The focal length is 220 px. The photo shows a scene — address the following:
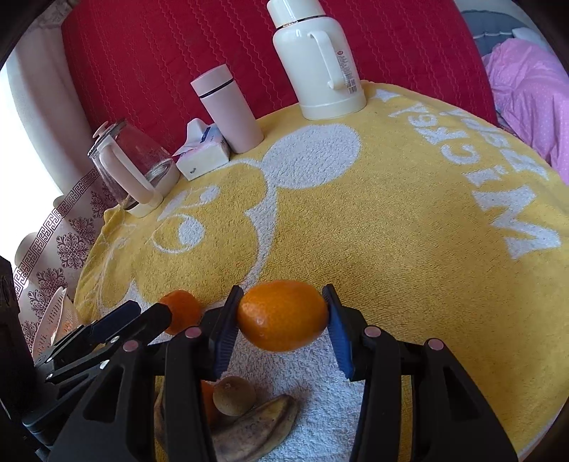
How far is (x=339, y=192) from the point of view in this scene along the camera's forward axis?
0.20 meters

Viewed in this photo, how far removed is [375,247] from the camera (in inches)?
5.88

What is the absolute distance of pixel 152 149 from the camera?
358mm

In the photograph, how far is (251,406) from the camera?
0.10 metres

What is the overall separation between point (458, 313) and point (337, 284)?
0.09 meters

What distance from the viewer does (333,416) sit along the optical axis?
0.288ft

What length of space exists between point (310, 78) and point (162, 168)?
0.33 m

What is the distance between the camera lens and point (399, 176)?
0.598ft

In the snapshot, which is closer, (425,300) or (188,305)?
(425,300)

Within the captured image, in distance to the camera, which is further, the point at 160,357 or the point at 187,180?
the point at 187,180

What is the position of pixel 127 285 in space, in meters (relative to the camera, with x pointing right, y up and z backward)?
(-0.220, -0.073, -0.245)

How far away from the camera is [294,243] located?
0.597 feet

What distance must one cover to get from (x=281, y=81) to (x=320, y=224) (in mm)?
640

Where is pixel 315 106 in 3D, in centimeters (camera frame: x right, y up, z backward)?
(5.4, 21.6, -32.4)

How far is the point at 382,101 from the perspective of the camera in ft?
1.02

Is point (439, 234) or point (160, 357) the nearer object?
point (160, 357)

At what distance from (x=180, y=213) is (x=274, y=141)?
0.605 feet

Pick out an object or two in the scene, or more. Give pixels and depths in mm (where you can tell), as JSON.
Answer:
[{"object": "kiwi", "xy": [233, 395], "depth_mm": 97}, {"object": "orange", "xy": [282, 313], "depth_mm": 91}, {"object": "banana", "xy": [255, 432]}]
